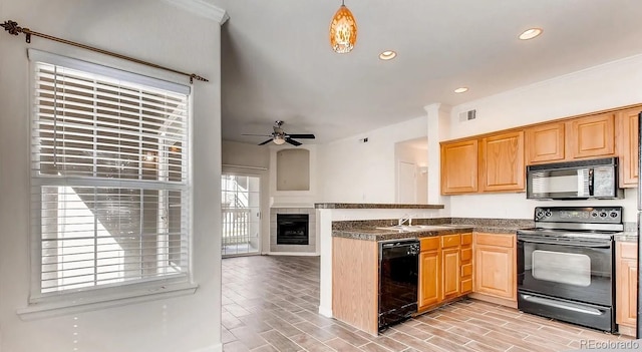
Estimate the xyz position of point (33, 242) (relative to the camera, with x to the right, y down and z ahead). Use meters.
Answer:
(-1.68, 0.39, 1.85)

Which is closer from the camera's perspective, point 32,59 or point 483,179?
point 32,59

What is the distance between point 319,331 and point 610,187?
328 centimetres

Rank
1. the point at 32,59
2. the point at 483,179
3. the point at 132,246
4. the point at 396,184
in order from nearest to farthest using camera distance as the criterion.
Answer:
the point at 32,59
the point at 132,246
the point at 483,179
the point at 396,184

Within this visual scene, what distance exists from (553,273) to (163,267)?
382 centimetres

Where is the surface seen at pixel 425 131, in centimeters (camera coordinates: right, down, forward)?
(187, -79, 565)

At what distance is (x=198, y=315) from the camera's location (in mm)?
2432

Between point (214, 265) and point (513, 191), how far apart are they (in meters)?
3.66

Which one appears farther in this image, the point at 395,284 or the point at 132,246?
the point at 395,284

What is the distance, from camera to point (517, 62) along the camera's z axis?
3.51 metres

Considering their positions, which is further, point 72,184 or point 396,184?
point 396,184

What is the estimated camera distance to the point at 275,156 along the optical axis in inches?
328

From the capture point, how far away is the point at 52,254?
192 centimetres

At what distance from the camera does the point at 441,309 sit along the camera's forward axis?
3.71 m

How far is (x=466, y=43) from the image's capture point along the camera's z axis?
3.11 metres

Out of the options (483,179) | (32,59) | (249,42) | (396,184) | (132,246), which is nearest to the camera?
(32,59)

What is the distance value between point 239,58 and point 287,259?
4991 millimetres

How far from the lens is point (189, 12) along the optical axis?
2488 mm

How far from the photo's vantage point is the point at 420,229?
3.73 metres

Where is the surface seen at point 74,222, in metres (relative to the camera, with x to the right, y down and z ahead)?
(-1.56, 0.29, 2.00)

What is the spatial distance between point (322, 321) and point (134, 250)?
78.8 inches

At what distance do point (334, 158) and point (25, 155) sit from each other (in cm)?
635

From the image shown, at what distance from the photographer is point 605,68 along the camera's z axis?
353 cm
